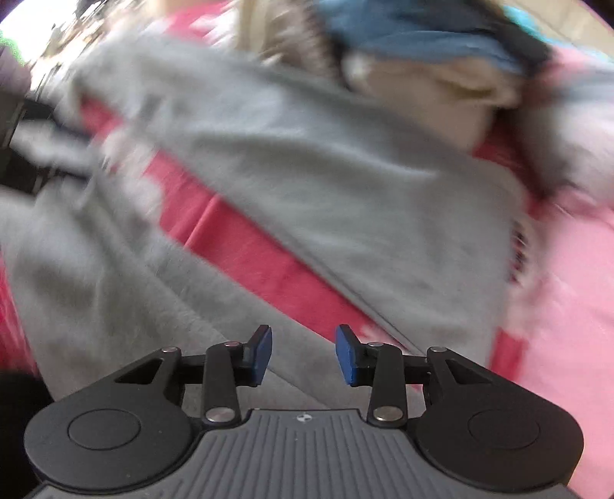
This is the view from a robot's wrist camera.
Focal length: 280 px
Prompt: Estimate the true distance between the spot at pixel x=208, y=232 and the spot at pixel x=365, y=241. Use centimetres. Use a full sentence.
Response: The Euclidean distance from the spot at pixel x=208, y=232 to the spot at pixel x=365, y=241 measures 12 cm.

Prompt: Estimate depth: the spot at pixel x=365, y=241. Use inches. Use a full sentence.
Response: Looking through the camera, the spot at pixel x=365, y=241 is about 8 in away.

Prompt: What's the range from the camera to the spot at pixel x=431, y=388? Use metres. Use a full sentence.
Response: From the lens, the spot at pixel x=431, y=388 is about 0.07 m away.

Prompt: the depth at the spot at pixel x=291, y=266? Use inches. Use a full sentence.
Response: The camera sees the spot at pixel x=291, y=266 at a depth of 8 in.

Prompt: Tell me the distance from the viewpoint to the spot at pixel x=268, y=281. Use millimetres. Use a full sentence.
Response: The camera sees the spot at pixel x=268, y=281 at a depth of 208 mm.

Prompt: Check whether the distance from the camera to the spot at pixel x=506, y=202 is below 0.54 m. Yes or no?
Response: yes

